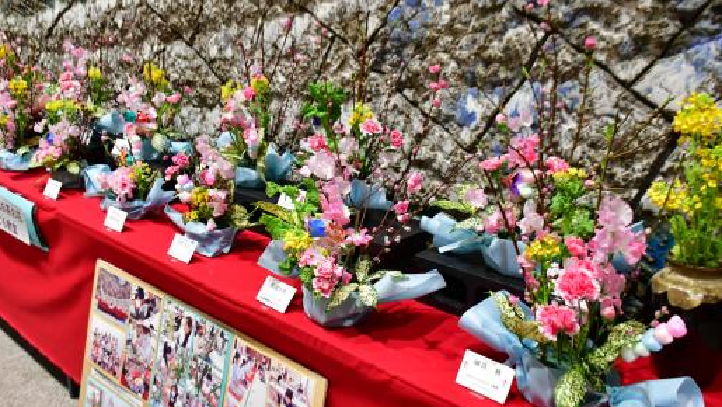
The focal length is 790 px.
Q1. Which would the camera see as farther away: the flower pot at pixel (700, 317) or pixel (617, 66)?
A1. Pixel (617, 66).

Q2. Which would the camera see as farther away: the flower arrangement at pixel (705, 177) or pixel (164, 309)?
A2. Pixel (164, 309).

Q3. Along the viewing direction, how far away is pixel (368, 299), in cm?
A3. 181.7 centimetres.

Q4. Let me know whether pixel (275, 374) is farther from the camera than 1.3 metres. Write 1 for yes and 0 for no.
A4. 1

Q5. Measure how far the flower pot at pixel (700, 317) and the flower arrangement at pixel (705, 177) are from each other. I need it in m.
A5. 0.285 metres.

